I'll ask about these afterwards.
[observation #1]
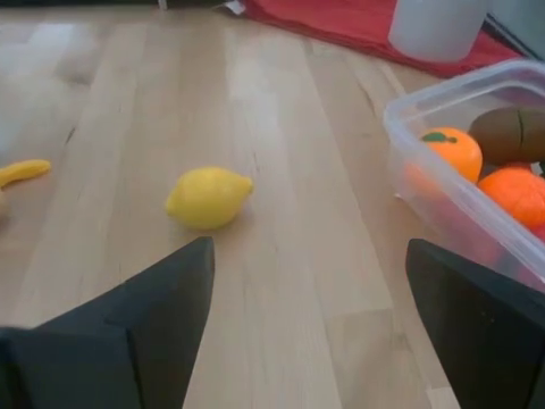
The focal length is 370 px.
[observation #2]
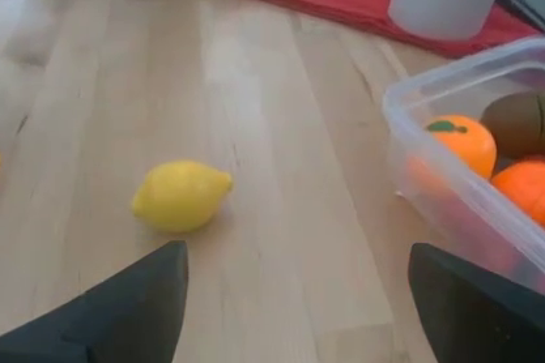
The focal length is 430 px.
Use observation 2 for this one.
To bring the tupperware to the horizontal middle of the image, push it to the left.
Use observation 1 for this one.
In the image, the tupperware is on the right.
